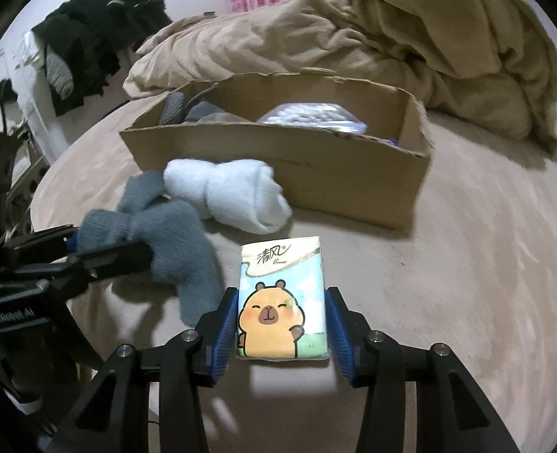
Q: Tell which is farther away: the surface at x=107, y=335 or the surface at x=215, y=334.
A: The surface at x=107, y=335.
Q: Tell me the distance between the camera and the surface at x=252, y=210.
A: 13.0 cm.
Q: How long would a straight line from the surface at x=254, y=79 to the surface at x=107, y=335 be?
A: 27.8 cm.
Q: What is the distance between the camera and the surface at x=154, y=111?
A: 19.8 cm.
